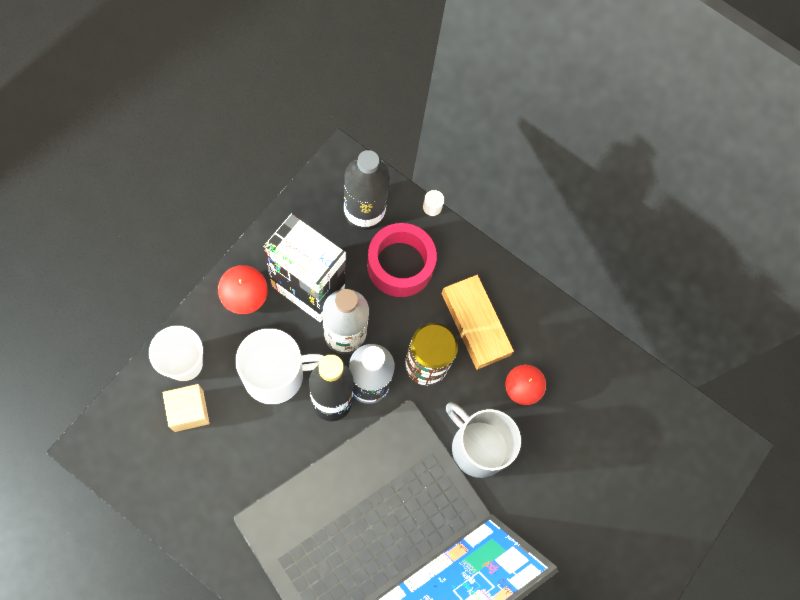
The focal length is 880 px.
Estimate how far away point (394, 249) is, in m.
1.393
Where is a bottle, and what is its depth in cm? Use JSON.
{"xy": [366, 191], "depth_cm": 127.1}
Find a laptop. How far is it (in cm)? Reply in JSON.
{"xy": [388, 525], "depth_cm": 125.4}
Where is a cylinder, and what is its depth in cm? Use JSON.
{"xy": [433, 203], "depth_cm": 138.7}
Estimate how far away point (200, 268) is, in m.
2.187
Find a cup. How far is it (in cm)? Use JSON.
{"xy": [177, 353], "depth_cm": 131.6}
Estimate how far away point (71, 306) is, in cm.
213.7
